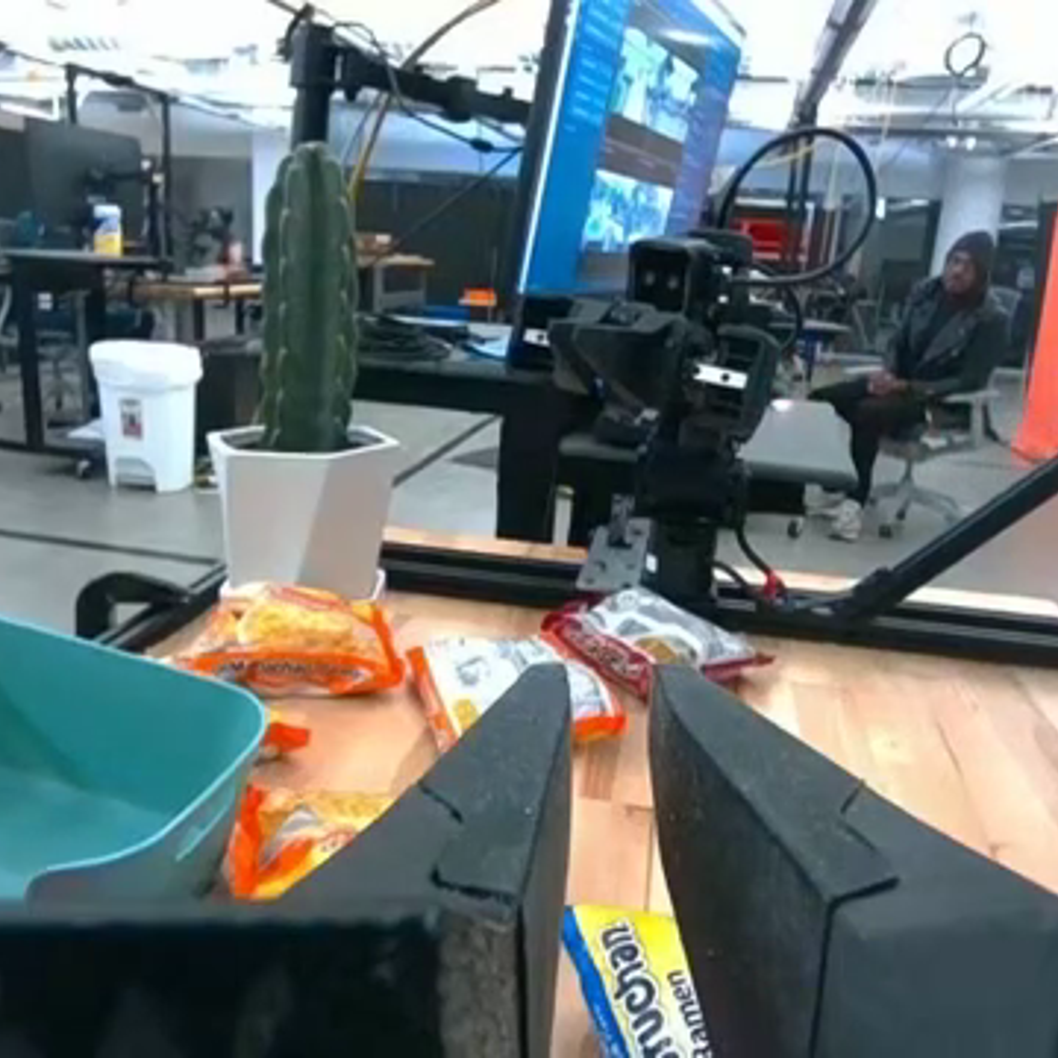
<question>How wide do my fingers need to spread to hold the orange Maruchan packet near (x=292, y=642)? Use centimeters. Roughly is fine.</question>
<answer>about 7 centimeters</answer>
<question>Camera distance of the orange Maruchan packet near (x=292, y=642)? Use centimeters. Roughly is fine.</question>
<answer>about 60 centimeters</answer>
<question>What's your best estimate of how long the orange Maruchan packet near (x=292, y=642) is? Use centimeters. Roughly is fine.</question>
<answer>about 13 centimeters</answer>
